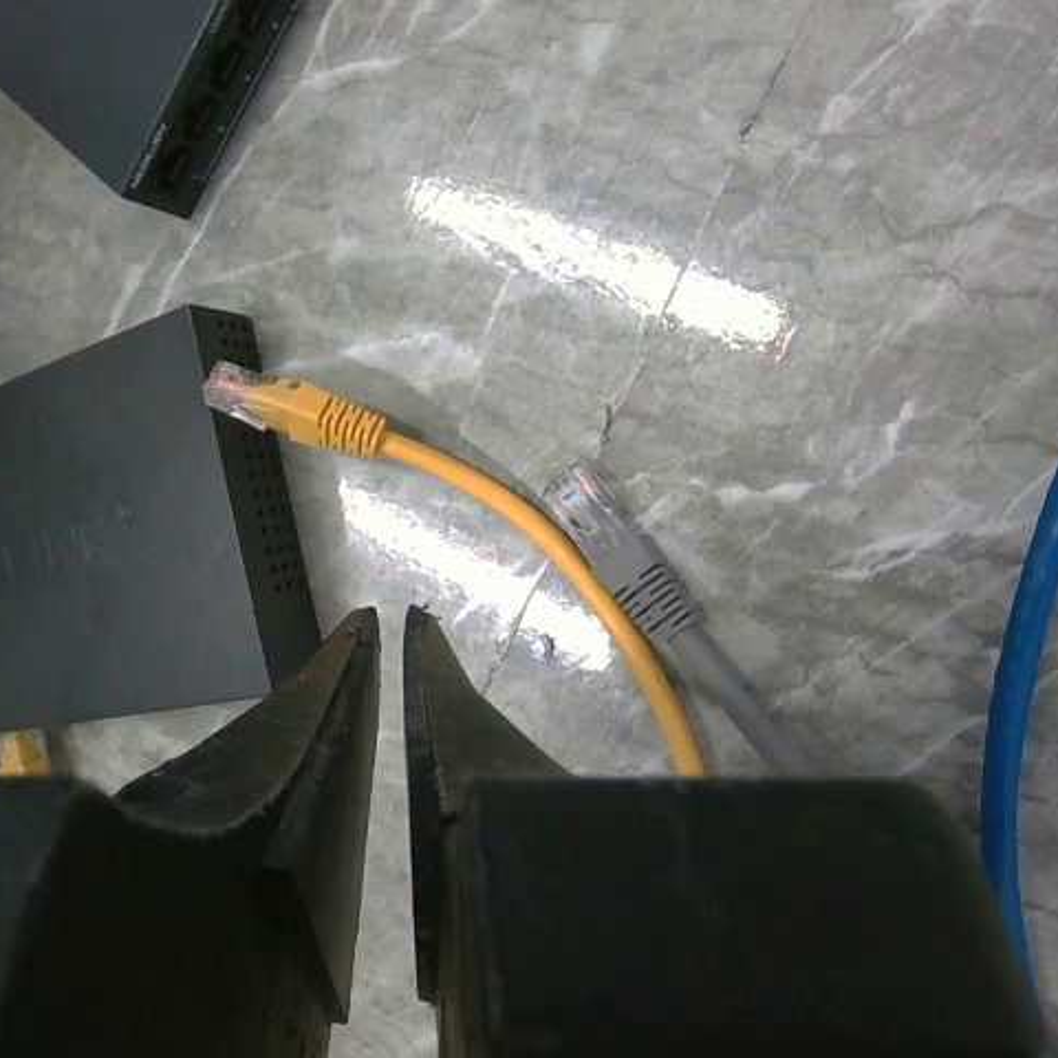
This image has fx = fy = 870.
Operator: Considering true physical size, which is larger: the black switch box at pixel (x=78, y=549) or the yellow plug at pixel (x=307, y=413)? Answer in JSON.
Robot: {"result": "black switch box"}
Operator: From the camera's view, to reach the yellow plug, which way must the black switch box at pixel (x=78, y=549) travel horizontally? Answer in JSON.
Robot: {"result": "right"}
